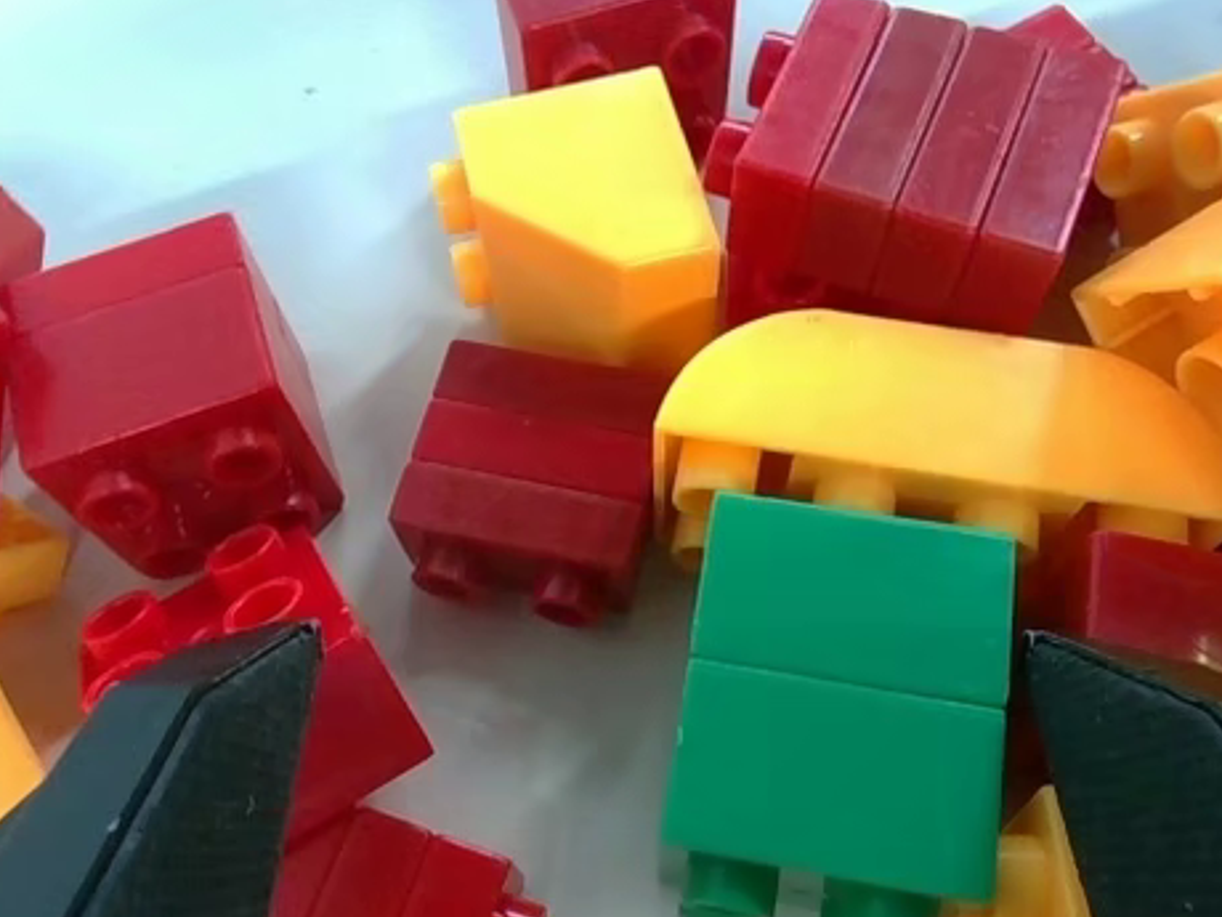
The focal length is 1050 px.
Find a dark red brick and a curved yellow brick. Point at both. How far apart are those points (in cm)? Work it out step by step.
Dark red brick: pixel (537, 477), depth ~ 12.1 cm
Curved yellow brick: pixel (939, 426), depth ~ 10.6 cm
Difference across the image ~ 4.2 cm
Depth difference = 12.1 - 10.6 = 1.5 cm
Distance = sqrt(difference across the image**2 + depth difference**2) = sqrt(4.2**2 + 1.5**2) = 4.5 cm
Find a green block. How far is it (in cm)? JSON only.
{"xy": [843, 697], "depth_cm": 10.0}
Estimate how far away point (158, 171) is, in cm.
16.4
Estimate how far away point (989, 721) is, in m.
0.10
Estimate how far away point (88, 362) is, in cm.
11.5
